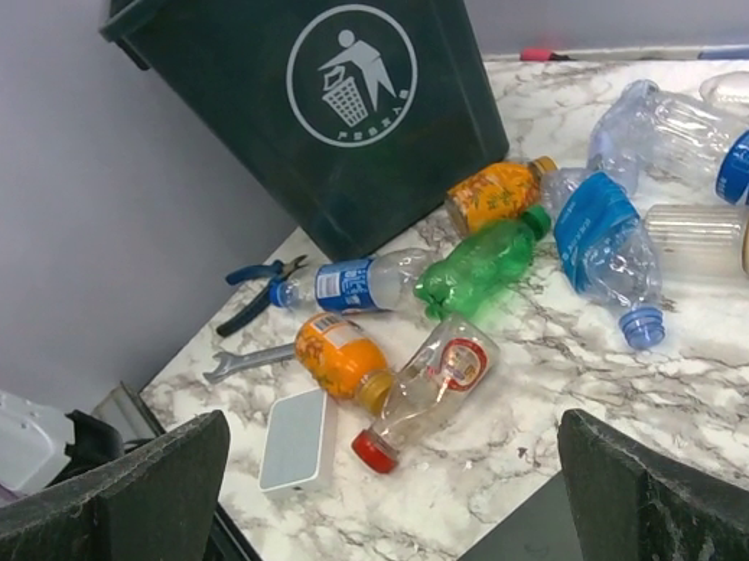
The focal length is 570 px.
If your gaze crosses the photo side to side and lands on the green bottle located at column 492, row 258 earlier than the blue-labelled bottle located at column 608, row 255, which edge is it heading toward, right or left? Right.
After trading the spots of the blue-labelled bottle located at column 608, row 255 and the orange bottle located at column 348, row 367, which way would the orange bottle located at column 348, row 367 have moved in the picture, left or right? Right.
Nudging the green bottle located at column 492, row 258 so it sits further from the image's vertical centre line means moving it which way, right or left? Right.
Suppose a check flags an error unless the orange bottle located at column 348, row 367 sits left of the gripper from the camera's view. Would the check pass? Yes.
